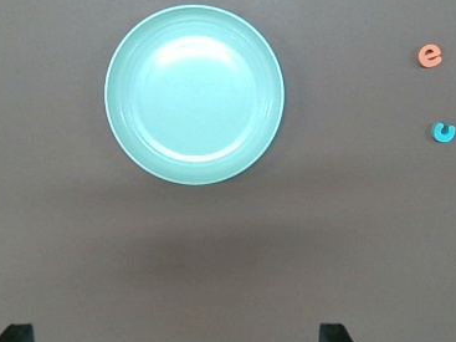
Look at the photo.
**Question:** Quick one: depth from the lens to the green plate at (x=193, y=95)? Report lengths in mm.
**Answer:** approximately 548 mm

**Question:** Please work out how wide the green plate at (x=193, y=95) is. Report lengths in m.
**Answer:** approximately 0.20 m

